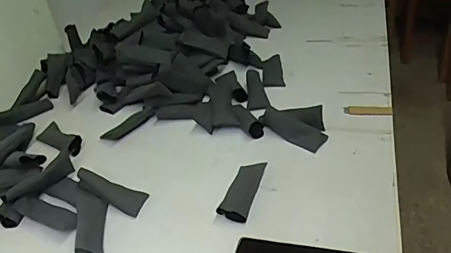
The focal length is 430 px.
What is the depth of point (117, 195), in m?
0.595
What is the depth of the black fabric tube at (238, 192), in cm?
58.5
